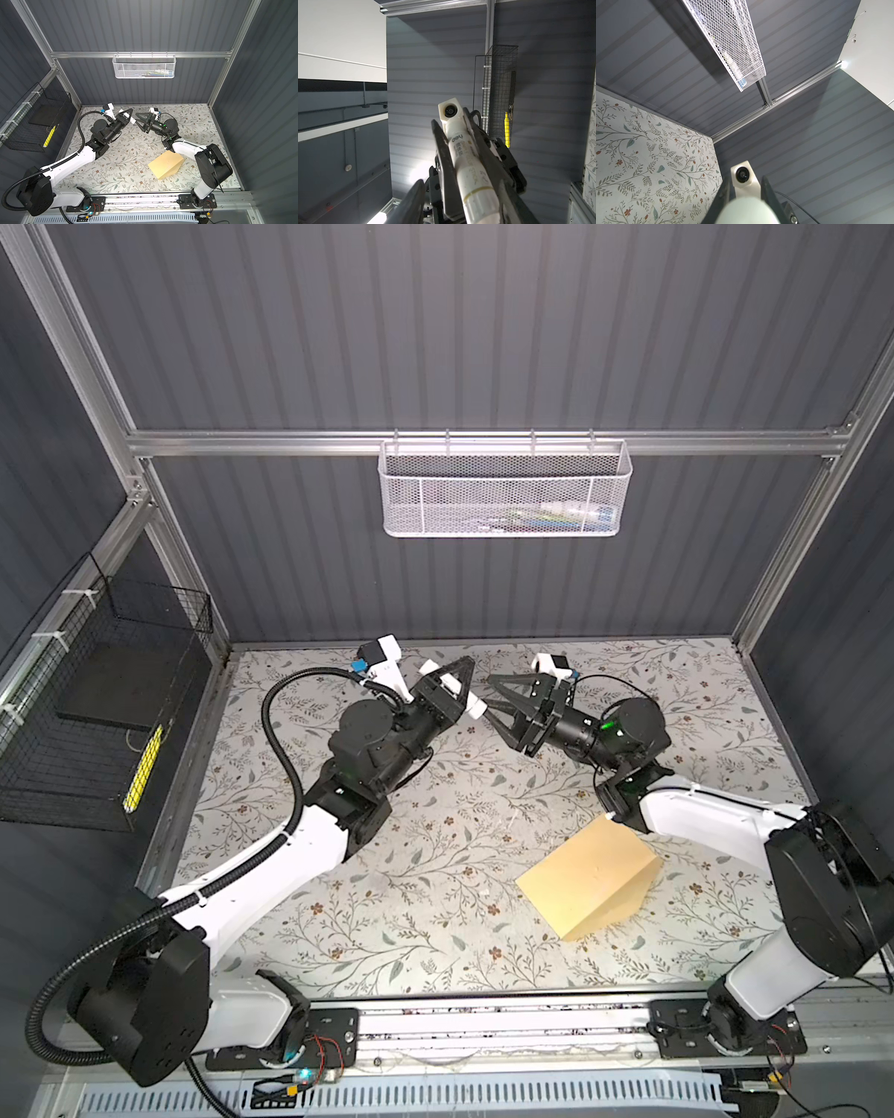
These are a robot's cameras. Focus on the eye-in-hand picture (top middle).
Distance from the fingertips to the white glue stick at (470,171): 1.7 centimeters.
